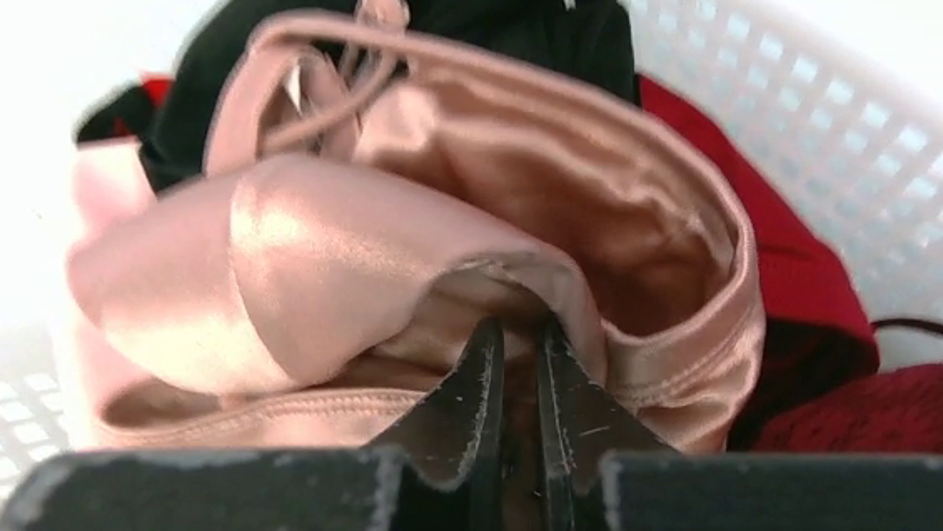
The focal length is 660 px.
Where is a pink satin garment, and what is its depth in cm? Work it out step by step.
Location: (486, 184)
Opposite edges: (113, 226), (752, 235)
Size in the image = sqrt((752 - 113)**2 + (235 - 226)**2) = 639 px
Actual size ~ 15.1 cm
Distance = focal length * actual size / size in the image = 660 * 15.1 / 639 = 15.6 cm
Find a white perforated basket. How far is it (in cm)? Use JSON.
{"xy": [940, 224], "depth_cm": 17.2}
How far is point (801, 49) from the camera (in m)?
0.166
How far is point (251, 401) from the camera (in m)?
0.145
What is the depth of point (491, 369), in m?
0.110
